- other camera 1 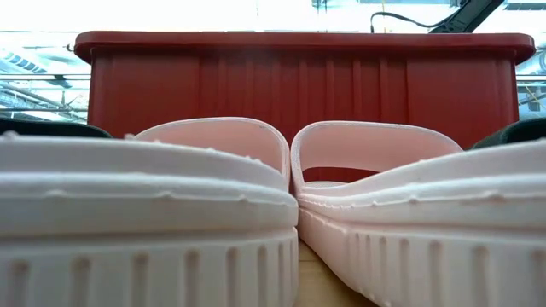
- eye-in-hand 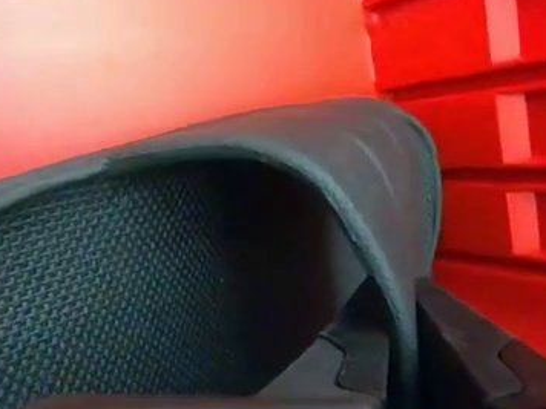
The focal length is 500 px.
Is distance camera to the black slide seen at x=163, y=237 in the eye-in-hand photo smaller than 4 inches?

No.

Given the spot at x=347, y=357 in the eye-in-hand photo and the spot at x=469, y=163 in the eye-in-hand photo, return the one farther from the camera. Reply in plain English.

The spot at x=469, y=163 in the eye-in-hand photo, by depth.

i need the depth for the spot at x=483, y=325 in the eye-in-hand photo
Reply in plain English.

About 2.9 inches.

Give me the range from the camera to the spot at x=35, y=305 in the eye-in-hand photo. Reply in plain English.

It's about 4.6 inches away.

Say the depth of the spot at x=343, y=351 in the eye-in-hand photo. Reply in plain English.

2.7 inches, roughly.

